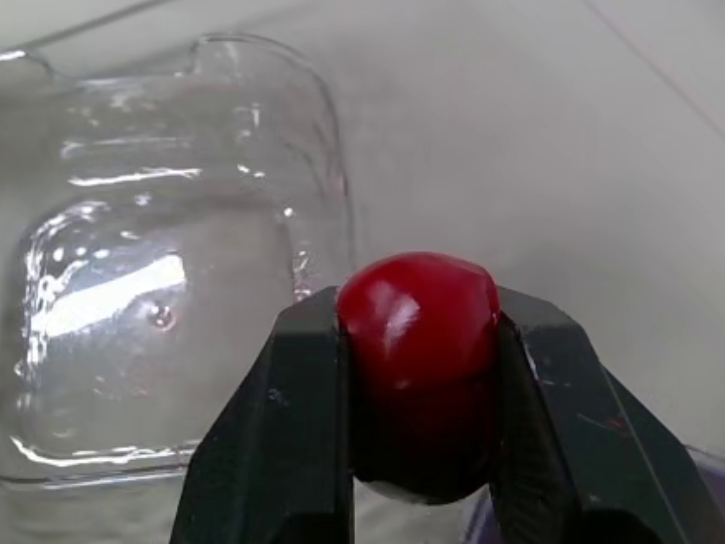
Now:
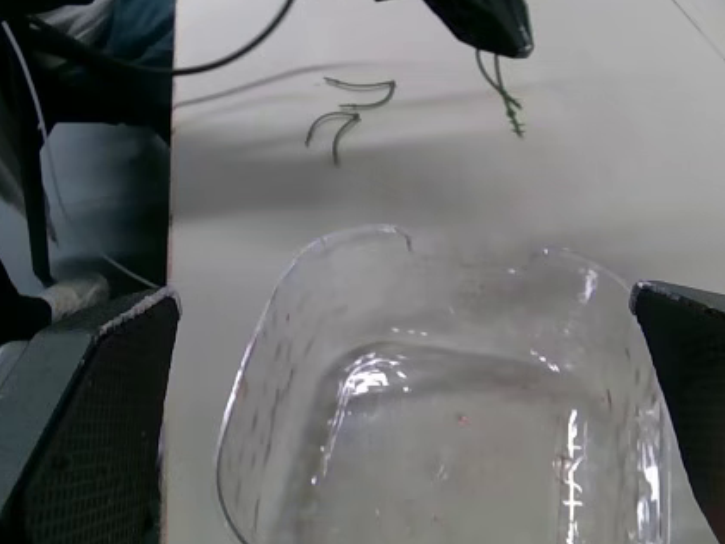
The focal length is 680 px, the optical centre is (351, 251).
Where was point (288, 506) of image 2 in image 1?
out of view
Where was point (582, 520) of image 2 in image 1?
hidden
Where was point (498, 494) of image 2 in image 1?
[231, 321]
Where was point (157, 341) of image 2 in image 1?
on the gripper
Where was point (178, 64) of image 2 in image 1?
out of view
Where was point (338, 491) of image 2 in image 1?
[54, 371]
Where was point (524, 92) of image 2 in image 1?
out of view
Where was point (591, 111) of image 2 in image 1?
out of view
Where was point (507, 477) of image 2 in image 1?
[237, 301]
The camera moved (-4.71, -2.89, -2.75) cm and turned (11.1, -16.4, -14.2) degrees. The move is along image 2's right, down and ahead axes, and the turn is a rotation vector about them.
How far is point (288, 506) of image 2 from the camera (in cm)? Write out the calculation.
Same point in image 1: out of view, so can't triangulate
Depth by eye ≈ 29.9 cm
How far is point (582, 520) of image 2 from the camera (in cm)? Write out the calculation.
Same point in image 1: hidden, so can't triangulate
Depth by eye ≈ 28.3 cm
